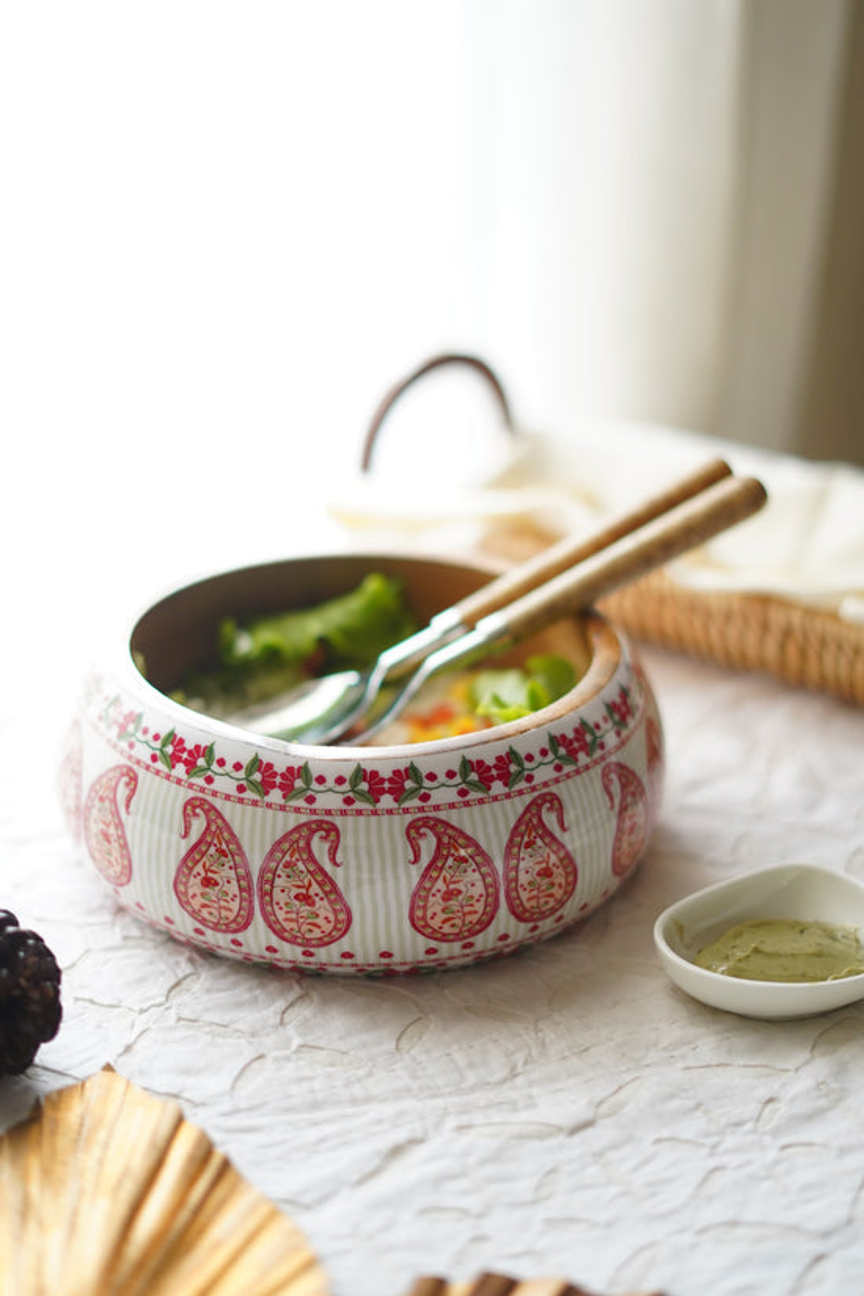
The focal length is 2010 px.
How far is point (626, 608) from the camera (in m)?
1.038
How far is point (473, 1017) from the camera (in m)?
0.736
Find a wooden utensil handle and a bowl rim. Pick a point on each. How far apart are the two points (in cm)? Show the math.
Wooden utensil handle: at (580, 547), depth: about 86.1 cm
Bowl rim: at (497, 734), depth: about 73.2 cm
Offset across the image: about 8.4 cm
Depth offset = 86.1 - 73.2 = 12.9 cm
Total distance = sqrt(offset across the image^2 + depth offset^2) = sqrt(8.4^2 + 12.9^2) = 15.4 cm
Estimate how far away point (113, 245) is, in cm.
113.8
